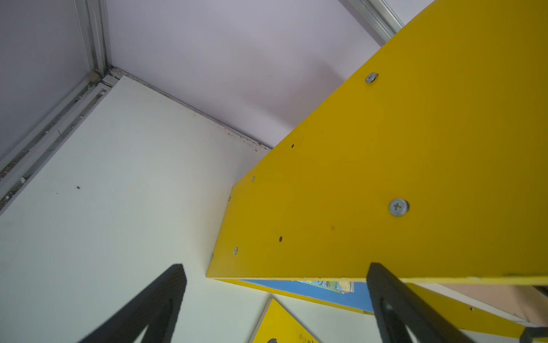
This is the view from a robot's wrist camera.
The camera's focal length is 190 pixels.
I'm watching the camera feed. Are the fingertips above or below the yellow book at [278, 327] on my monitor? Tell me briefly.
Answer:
In the shot, the fingertips are above the yellow book at [278, 327].
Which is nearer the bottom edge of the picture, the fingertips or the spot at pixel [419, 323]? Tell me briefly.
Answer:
The spot at pixel [419, 323] is nearer the bottom of the picture than the fingertips.
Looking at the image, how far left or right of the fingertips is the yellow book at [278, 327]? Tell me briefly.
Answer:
0.3 inches to the right, more or less.
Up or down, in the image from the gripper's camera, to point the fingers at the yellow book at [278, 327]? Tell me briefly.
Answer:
Should be down.
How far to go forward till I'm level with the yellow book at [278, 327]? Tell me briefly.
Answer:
6.4 inches ahead.
